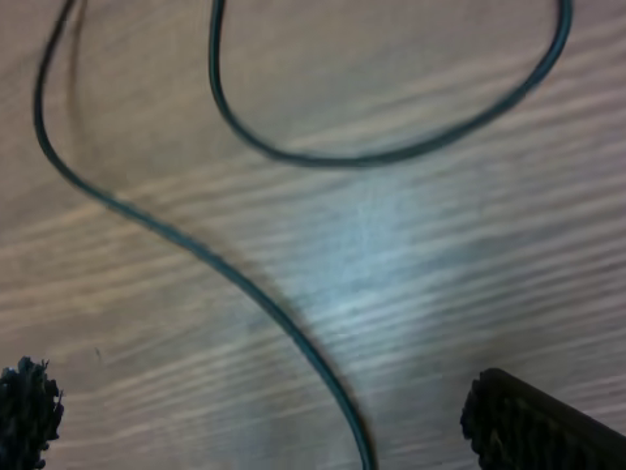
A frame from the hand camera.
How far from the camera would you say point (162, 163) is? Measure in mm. 206
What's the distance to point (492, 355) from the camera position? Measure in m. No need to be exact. 0.16
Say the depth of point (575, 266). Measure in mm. 160
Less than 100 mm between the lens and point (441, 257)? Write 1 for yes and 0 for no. 0
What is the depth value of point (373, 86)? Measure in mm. 189
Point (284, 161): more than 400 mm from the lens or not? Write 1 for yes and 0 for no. 0
